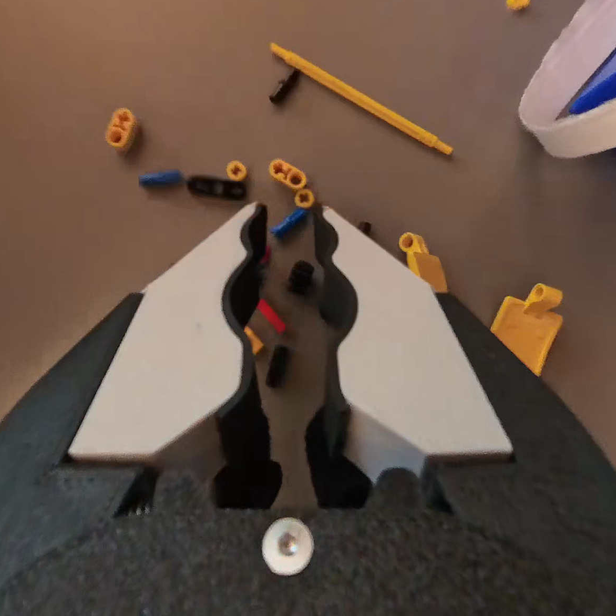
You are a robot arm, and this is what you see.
closest to lens, the spot at pixel (26, 583) or the spot at pixel (192, 42):
The spot at pixel (26, 583).
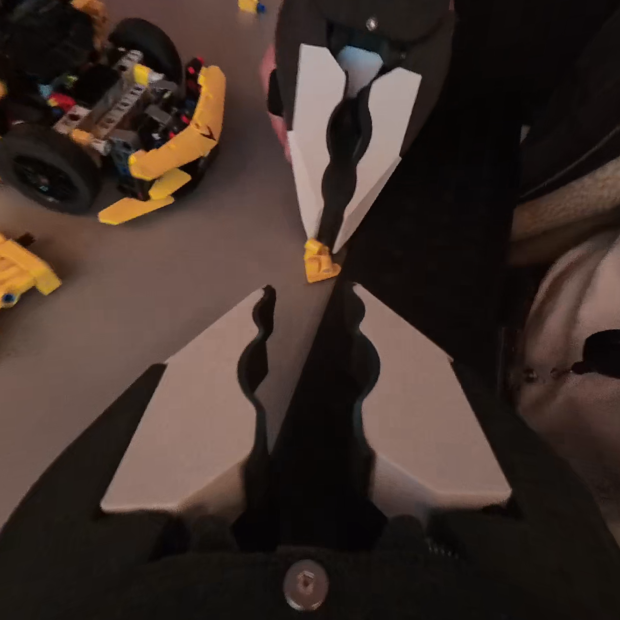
closest to lens, the spot at pixel (444, 462) or the spot at pixel (355, 136):
The spot at pixel (444, 462).
